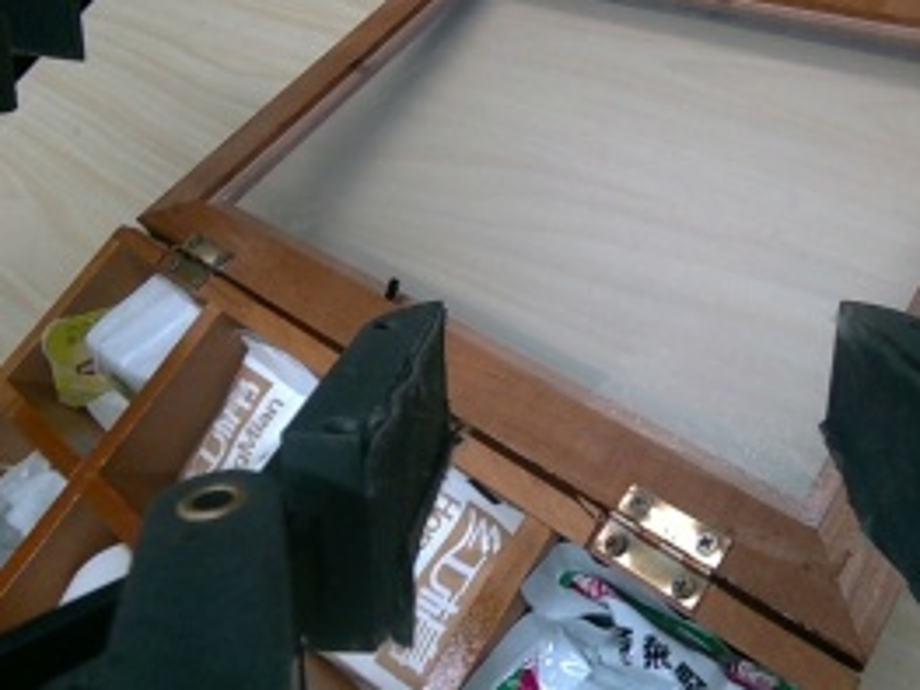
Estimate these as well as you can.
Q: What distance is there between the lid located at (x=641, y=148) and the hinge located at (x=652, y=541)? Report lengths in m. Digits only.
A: 0.152
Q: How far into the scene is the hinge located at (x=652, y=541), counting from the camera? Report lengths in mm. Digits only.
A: 152
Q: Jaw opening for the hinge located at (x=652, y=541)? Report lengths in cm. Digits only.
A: 1.5
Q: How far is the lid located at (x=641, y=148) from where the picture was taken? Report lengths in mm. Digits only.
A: 266
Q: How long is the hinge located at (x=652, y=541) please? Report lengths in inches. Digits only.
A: 0.9
